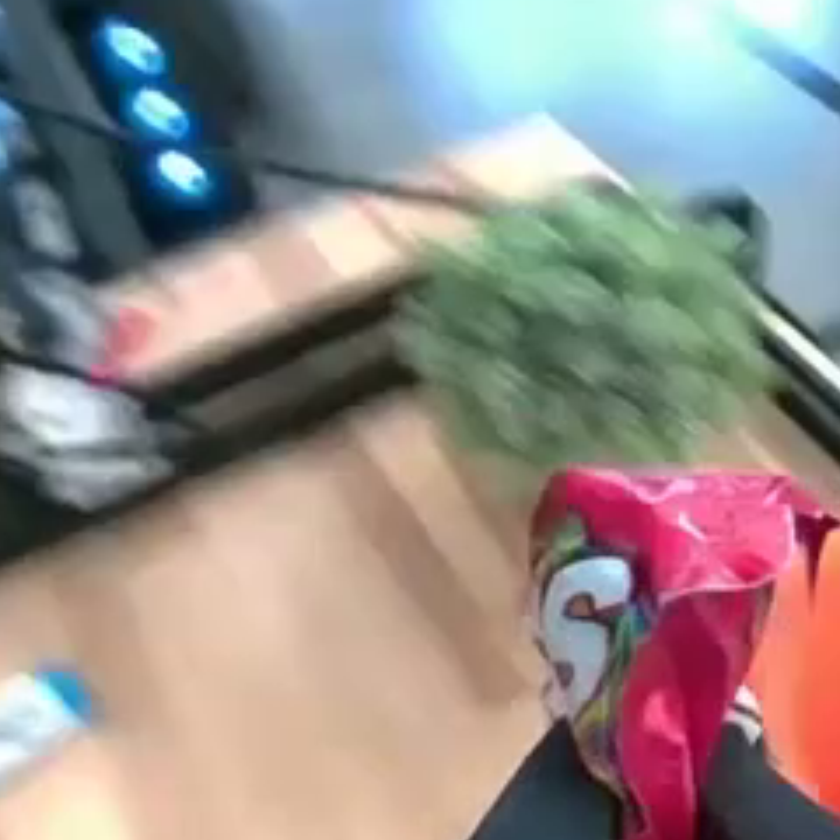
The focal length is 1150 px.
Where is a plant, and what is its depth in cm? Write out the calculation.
Position in the image: (579, 337)
Edges: (400, 340), (753, 319)
Span in pixels = sqrt((753 - 400)^2 + (340 - 319)^2) = 354 px
Physical span ≈ 14.9 cm
Depth = focal length * physical span / span in pixels = 1150 * 14.9 / 354 = 48.4 cm
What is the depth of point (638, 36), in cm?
255.7
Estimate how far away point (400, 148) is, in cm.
235.1
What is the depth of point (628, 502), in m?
0.10
